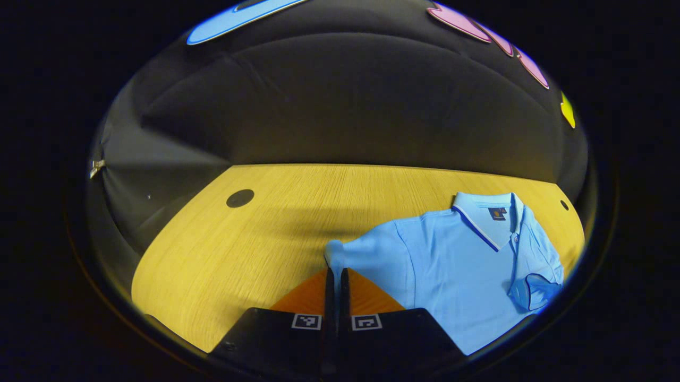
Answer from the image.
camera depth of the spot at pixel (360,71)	6.4 in.
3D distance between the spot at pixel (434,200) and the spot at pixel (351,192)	5.0 in.
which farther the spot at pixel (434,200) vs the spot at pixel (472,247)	The spot at pixel (434,200).
